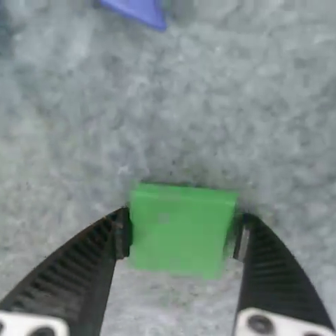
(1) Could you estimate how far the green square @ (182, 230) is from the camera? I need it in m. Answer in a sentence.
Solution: The green square @ (182, 230) has a depth from the camera of 0.125 m.
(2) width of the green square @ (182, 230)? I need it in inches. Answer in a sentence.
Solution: Edge to edge, the green square @ (182, 230) spans 1.6 in.
